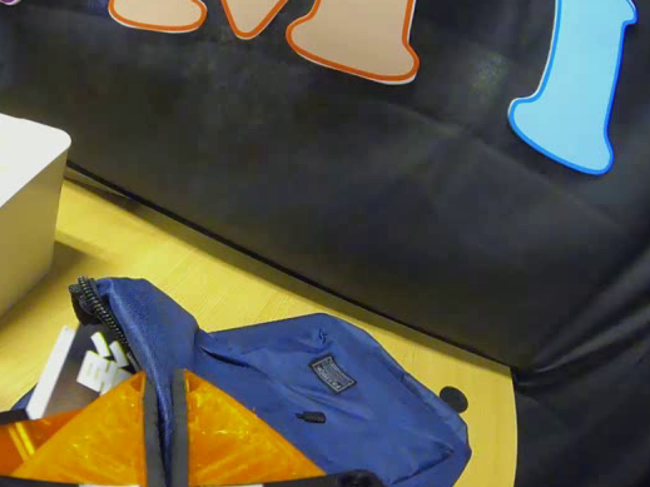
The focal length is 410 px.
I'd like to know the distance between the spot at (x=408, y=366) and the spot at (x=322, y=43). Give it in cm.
around 46.9 centimeters
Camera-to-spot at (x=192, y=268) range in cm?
around 51.4 centimeters
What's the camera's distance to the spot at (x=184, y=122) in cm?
around 45.9 centimeters
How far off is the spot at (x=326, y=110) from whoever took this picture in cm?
around 42.7 centimeters
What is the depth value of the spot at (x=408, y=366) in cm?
around 53.9 centimeters
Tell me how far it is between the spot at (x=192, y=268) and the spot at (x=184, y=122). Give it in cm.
around 22.1 centimeters
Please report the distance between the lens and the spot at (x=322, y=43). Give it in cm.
around 37.8 centimeters
